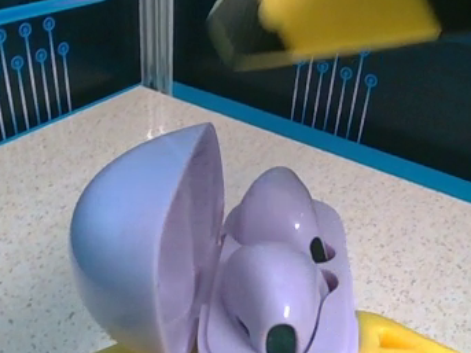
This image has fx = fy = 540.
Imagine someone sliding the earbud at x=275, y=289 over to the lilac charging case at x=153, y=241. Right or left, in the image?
left
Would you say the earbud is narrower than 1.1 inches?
yes
